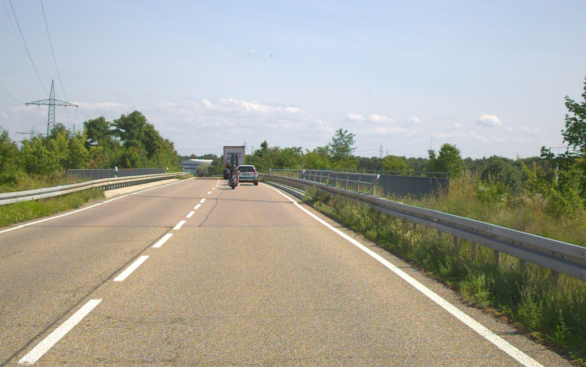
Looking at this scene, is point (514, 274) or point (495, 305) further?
point (514, 274)

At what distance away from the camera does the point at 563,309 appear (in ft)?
33.4

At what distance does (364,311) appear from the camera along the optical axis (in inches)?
454

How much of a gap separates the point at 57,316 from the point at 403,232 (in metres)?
10.0

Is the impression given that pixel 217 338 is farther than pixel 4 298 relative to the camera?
No

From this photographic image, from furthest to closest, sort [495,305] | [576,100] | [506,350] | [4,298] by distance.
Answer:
[576,100] → [4,298] → [495,305] → [506,350]

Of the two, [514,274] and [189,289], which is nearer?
[514,274]

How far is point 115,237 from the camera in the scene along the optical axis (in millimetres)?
23304

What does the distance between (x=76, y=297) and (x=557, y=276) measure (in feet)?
17.9

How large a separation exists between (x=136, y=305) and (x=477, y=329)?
3914mm

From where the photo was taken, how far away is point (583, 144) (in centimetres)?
3018

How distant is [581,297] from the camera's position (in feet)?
34.1

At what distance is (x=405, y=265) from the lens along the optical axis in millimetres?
16671

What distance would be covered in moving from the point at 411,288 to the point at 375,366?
17.3 ft

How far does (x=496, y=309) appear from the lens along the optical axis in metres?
11.3

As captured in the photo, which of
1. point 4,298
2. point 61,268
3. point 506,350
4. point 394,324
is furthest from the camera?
point 61,268

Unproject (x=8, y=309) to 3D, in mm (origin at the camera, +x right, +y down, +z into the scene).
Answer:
(-3025, 1328, 11616)

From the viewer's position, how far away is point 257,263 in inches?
675

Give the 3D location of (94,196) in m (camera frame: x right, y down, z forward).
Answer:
(-7.66, 0.49, 42.23)

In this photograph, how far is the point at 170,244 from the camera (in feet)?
69.2

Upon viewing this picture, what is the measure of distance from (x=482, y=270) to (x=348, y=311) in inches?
101

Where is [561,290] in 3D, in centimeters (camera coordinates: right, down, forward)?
(269, 107, 1097)

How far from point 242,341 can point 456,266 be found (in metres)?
5.84
